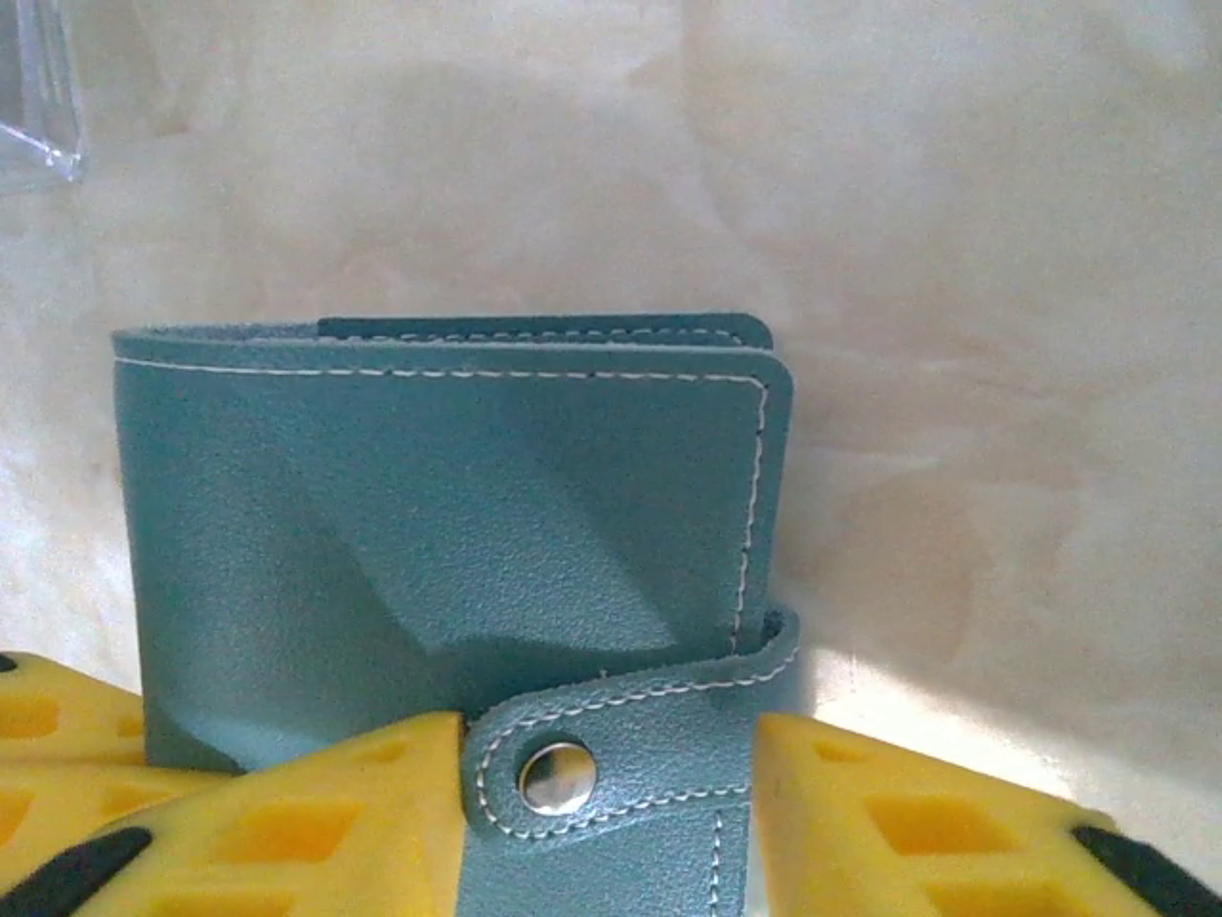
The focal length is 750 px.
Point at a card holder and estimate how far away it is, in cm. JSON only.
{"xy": [499, 520], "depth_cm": 8.2}
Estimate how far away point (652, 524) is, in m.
0.084
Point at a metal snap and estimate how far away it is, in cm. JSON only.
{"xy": [558, 778], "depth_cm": 8.4}
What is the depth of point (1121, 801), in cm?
9.6
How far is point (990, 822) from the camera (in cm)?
6.6
